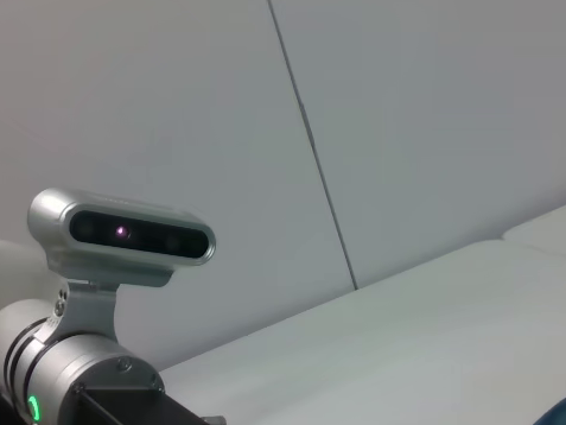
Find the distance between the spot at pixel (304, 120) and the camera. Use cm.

Along the camera's viewing axis, the spot at pixel (304, 120) is 82.8 cm out.

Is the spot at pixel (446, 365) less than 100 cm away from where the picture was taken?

yep

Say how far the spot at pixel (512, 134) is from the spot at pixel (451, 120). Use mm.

distance from the spot at pixel (512, 134) to the spot at pixel (451, 120) is roughly 85 mm

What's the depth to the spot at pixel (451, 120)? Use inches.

From where the picture was taken, the spot at pixel (451, 120) is about 34.3 in away.

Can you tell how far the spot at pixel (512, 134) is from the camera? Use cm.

From the viewpoint of this photo, the spot at pixel (512, 134) is 89.5 cm away.

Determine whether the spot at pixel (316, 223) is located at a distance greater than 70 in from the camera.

nope

